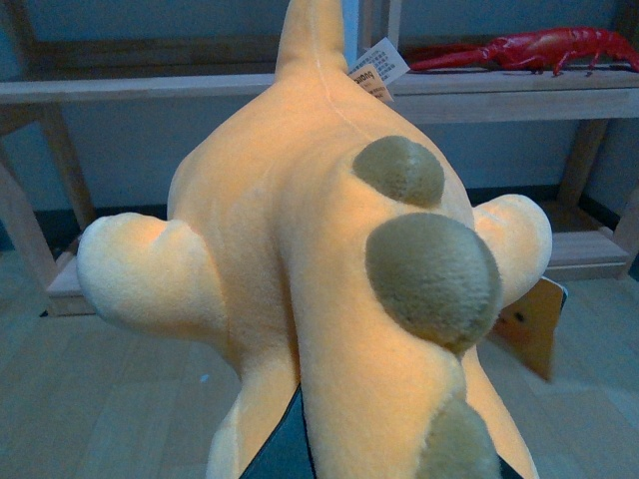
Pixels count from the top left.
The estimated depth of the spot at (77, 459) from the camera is 64 centimetres.
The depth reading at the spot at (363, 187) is 7 centimetres.
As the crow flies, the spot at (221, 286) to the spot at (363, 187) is 7 centimetres.
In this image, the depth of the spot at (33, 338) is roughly 85 centimetres.
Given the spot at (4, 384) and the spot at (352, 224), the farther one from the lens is the spot at (4, 384).
